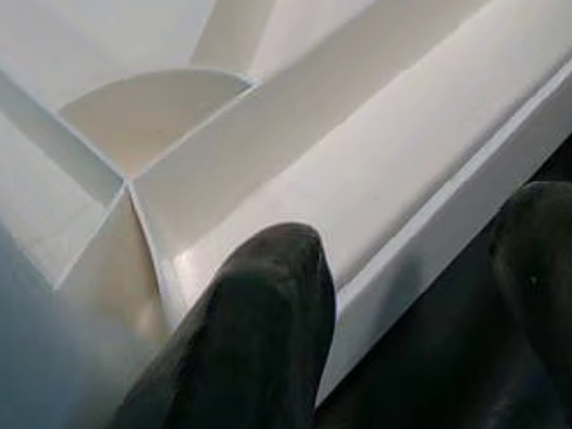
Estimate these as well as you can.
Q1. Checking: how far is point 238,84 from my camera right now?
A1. 15.6cm.

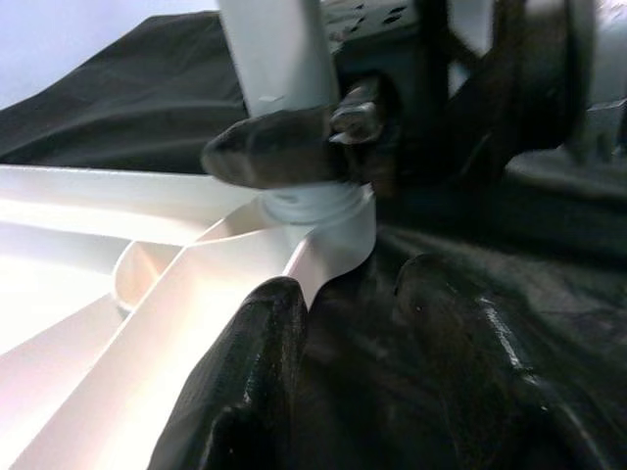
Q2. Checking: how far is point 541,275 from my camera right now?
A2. 19.3cm.

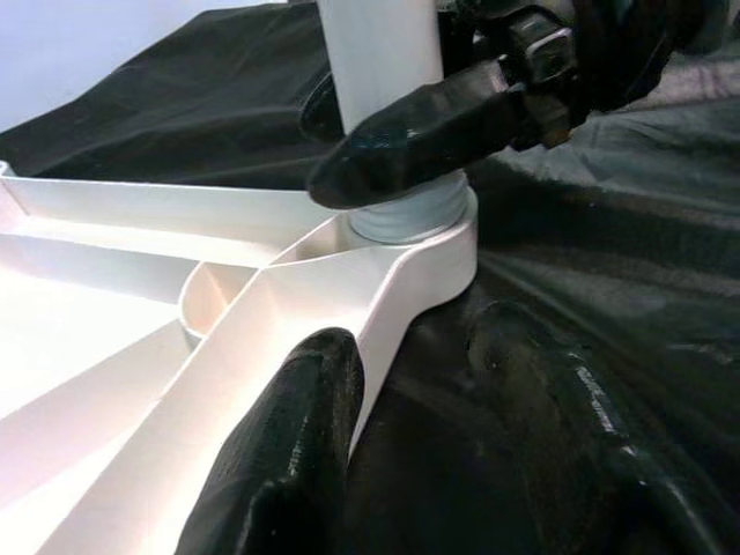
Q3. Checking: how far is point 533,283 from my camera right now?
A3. 20.2cm.

